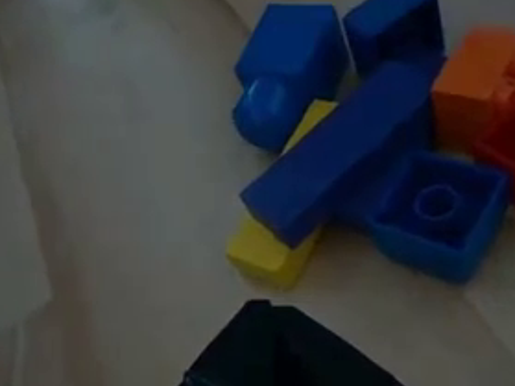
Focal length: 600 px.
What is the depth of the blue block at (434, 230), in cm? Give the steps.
Real size: about 3.6 cm
Opposite edges: (419, 268), (462, 162)
Apparent size = sqrt((462 - 419)^2 + (268 - 162)^2) = 114 px
Depth = focal length * real size / apparent size = 600 * 3.6 / 114 = 18.9 cm
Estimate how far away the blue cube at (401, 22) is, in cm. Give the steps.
Real size: about 3.8 cm
Opposite edges: (345, 31), (440, 16)
Apparent size = sqrt((440 - 345)^2 + (31 - 16)^2) = 96 px
Depth = focal length * real size / apparent size = 600 * 3.8 / 96 = 23.8 cm
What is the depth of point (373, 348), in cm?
19.4
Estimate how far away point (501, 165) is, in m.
0.19
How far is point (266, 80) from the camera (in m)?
0.24
